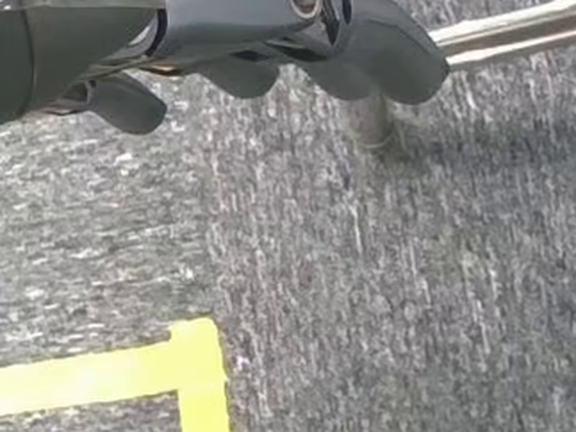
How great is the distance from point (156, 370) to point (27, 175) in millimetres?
190

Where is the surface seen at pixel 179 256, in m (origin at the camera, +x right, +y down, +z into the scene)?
(-0.084, 0.031, 0.588)

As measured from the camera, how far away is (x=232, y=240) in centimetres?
58.5

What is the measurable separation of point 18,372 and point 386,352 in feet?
0.932

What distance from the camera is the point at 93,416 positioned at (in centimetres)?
57.4

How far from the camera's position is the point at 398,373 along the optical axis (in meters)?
0.552

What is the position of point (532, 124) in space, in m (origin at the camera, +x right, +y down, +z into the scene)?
(0.178, -0.066, 0.568)

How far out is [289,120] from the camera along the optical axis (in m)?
0.594

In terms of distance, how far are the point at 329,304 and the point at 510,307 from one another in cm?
13.0

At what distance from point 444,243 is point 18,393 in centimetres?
34.5

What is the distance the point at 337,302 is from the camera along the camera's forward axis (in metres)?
0.566

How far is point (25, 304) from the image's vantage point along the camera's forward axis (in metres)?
0.599

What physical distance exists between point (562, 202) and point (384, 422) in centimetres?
20.3

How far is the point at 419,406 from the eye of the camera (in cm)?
54.6

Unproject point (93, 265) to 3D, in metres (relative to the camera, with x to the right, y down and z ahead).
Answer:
(-0.152, 0.039, 0.597)

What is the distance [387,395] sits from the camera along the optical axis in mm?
550

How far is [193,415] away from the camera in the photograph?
564 millimetres

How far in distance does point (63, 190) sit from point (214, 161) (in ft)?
0.409
